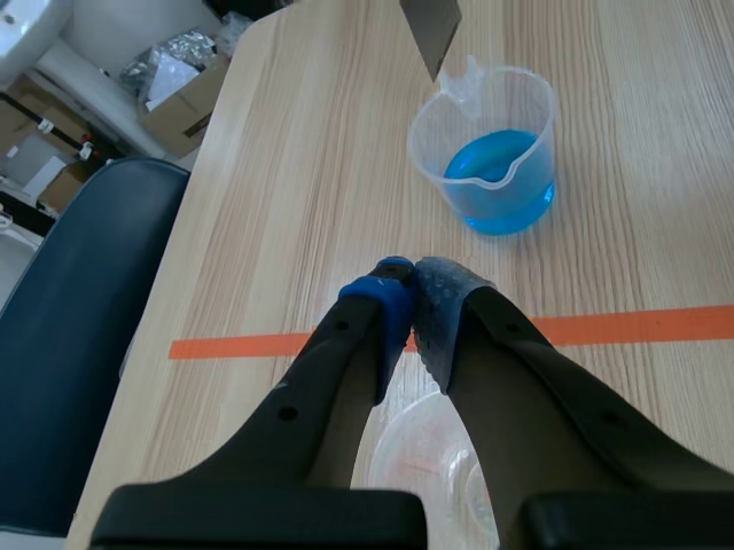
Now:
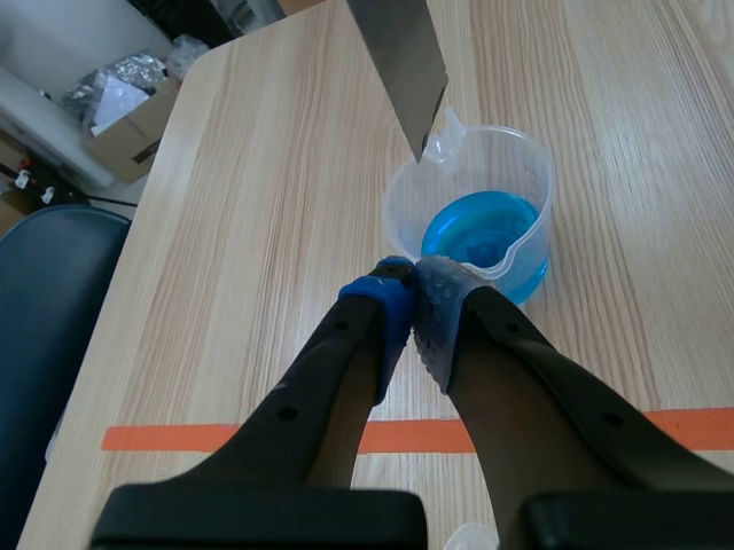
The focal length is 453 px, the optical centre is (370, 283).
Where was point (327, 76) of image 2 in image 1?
[367, 38]
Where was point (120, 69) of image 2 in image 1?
[173, 46]
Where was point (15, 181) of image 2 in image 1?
[80, 152]
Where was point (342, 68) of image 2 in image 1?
[380, 30]
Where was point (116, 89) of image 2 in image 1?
[169, 66]
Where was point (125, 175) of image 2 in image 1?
[176, 150]
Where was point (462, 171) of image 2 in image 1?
[480, 111]
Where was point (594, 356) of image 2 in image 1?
[590, 272]
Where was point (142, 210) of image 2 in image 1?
[200, 163]
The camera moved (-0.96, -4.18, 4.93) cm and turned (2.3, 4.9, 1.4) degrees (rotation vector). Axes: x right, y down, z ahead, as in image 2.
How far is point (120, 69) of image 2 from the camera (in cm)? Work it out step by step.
In image 1: (173, 46)
Lens distortion: small
With the camera's turn undone = (173, 46) rotated by (-2.3, -4.9, -1.4) degrees = (124, 65)
Shift in x = 124 - 120 = 4 px, too small to triangulate
Estimated depth ≈ 196.6 cm
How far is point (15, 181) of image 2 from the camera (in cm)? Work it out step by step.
In image 1: (80, 152)
Lens distortion: small
With the camera's turn undone = (80, 152) rotated by (-2.3, -4.9, -1.4) degrees = (23, 172)
Shift in y = 172 - 181 = -9 px, too small to triangulate
Estimated depth ≈ 179.1 cm
